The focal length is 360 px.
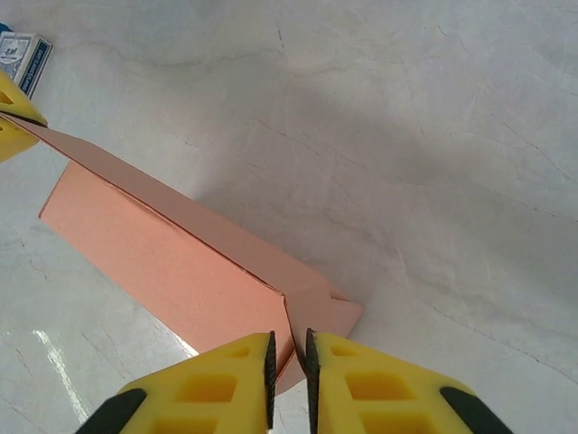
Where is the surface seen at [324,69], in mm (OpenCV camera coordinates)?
(30, -111, 263)

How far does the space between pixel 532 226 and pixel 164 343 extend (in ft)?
0.820

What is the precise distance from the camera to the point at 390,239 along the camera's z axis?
8.62 inches

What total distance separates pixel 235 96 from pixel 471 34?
17.4 cm

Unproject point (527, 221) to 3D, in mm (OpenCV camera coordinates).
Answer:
(135, 2, 195)

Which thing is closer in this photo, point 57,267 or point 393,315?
point 393,315

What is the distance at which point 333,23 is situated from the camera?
0.884 ft

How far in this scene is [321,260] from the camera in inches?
9.11

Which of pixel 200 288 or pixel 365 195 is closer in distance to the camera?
pixel 200 288

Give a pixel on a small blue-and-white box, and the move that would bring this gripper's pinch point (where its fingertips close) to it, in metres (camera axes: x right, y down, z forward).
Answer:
(23, 56), offset (-0.285, -0.210, 0.288)

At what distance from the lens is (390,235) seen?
0.219 meters

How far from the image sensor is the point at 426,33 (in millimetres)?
240

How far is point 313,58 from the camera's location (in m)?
0.269

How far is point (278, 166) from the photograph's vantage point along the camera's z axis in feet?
0.848

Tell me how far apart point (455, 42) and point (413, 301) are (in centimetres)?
17.1

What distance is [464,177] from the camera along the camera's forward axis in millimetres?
212

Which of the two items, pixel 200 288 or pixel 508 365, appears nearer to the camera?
pixel 200 288

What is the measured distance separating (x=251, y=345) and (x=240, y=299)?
47 mm
